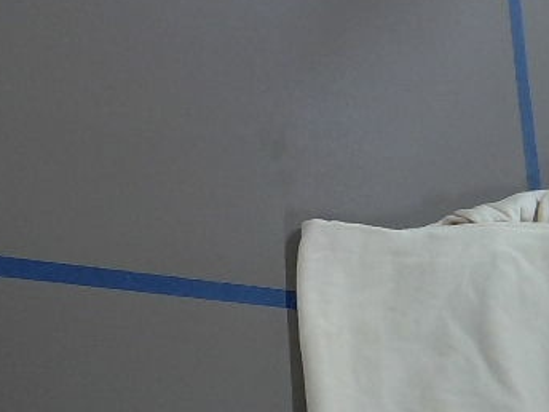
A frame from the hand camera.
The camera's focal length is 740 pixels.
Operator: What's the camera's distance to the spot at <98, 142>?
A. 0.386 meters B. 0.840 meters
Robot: A
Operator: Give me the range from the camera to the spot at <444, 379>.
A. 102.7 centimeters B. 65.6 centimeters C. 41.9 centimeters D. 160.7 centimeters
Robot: C
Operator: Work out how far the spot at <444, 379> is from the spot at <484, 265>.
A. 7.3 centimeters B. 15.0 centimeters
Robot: A
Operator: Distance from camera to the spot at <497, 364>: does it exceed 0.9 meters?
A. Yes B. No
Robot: B
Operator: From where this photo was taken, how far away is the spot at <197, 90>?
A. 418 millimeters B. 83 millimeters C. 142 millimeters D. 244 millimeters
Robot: A
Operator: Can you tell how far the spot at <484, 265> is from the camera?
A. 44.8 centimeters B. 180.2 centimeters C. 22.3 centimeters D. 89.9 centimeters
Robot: A
